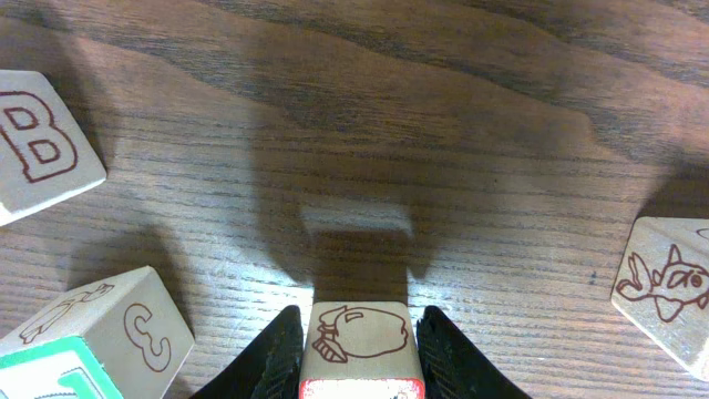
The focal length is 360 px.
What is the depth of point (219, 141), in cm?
9.3
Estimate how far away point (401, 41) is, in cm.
8.6
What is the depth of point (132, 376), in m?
0.085
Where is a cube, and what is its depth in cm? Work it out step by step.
Location: (360, 356)
Endpoints: (305, 350), (415, 350)
Span in the image = 415 − 305 = 110 px
Real span ≈ 2.6 cm
Depth = focal length × real span / span in the image = 360 × 2.6 / 110 = 8.5 cm
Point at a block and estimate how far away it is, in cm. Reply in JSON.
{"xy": [104, 344], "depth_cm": 8.1}
